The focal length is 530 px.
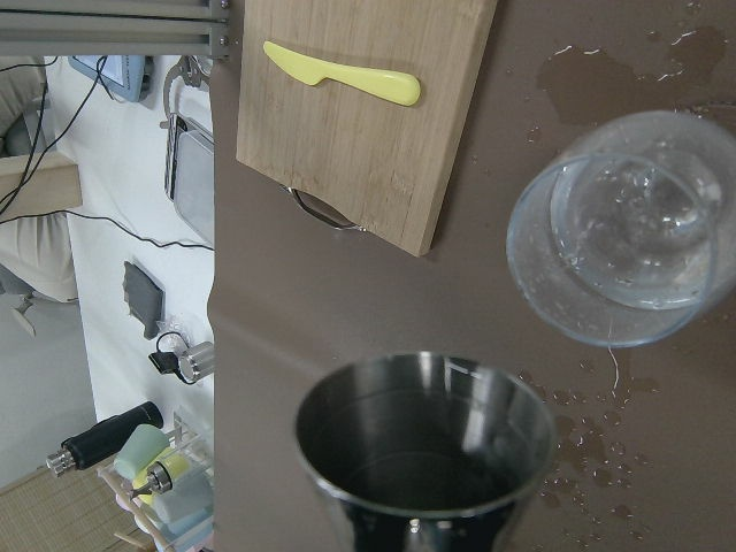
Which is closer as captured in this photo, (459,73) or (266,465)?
(459,73)

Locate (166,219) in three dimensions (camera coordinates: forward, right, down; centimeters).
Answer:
(92.3, -34.9, -10.4)

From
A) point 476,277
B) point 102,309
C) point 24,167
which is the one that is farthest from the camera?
point 102,309

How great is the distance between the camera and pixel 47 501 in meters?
1.839

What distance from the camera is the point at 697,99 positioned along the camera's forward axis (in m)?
0.300

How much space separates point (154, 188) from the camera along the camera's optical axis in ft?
3.008

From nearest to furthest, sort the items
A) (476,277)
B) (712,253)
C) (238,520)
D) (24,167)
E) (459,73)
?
(712,253), (459,73), (476,277), (238,520), (24,167)

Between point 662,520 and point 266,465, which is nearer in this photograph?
point 662,520

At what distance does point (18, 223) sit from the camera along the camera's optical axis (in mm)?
1294

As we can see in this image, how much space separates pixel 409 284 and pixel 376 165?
0.110 meters

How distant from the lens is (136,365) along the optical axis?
1204 millimetres

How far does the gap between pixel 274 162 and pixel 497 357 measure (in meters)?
0.277

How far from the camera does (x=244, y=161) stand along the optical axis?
548mm

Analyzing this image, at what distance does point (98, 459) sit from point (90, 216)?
0.501 meters

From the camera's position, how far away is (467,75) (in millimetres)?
368

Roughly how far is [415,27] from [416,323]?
9.63 inches

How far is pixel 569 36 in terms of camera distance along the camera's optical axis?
1.091ft

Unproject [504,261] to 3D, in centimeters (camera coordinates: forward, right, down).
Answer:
(41.0, 10.4, -1.3)

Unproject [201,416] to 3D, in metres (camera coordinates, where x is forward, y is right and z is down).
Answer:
(1.066, -0.332, 0.275)

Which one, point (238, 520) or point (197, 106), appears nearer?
point (197, 106)

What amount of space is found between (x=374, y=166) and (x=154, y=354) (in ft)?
2.386

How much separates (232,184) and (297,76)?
0.178 m

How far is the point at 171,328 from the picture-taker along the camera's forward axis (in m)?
1.032
